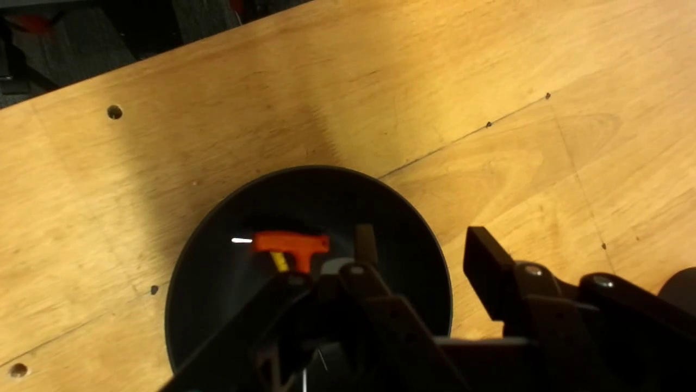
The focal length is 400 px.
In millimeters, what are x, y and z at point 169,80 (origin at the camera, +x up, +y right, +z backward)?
(80, -122, -272)

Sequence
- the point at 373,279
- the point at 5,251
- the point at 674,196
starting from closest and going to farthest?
the point at 373,279 < the point at 5,251 < the point at 674,196

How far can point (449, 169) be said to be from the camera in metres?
0.333

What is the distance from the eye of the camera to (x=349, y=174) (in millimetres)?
240

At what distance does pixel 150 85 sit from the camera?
268 millimetres

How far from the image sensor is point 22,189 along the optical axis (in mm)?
249

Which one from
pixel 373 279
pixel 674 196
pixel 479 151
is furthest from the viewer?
pixel 674 196

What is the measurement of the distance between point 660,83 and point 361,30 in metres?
0.314

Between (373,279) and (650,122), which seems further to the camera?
(650,122)

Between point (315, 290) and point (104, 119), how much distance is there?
0.733 ft

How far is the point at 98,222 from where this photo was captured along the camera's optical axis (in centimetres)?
26.0

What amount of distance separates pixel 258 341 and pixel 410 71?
27.8 centimetres

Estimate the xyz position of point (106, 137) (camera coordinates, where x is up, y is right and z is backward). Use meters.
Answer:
(0.040, -0.159, -0.261)

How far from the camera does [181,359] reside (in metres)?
0.219

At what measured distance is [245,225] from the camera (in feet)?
0.863

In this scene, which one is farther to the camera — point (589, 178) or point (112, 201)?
point (589, 178)

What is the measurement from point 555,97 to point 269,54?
0.838 feet

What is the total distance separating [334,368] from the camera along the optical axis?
292 mm

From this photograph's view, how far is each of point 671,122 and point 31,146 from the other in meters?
0.547

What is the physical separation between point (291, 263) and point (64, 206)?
0.491ft

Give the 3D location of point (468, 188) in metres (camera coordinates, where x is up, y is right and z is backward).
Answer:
(0.008, 0.101, -0.338)

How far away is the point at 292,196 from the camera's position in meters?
0.262
